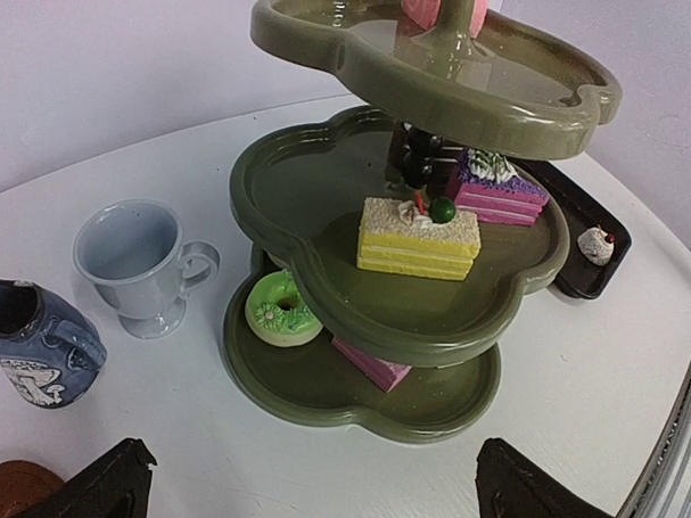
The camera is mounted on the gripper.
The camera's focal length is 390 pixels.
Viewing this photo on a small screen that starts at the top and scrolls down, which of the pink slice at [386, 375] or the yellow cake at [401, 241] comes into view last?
the pink slice
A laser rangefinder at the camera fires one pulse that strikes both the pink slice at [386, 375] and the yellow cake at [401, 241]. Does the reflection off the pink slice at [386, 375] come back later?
yes
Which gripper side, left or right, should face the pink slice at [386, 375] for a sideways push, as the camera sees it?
right
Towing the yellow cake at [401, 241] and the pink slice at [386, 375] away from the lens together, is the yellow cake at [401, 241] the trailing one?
yes
